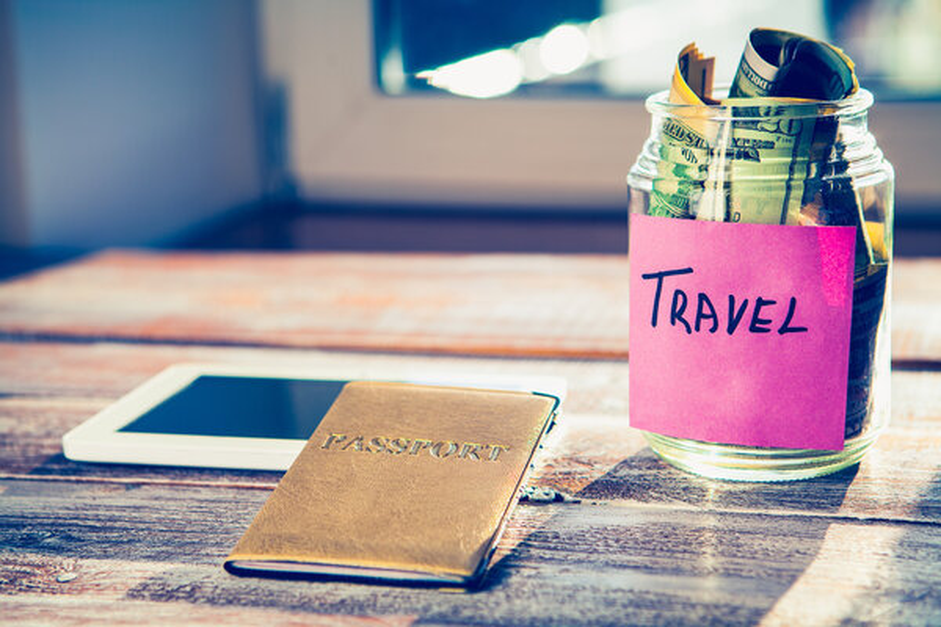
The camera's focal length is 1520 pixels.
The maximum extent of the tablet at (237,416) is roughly 8.0 inches.
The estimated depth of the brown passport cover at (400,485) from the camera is 21.0 inches.
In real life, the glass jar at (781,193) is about 5.3 inches long.
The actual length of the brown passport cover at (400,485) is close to 4.9 inches.
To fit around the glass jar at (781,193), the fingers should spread 3.7 inches.
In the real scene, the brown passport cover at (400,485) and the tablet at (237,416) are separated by 4.5 inches, point to point.
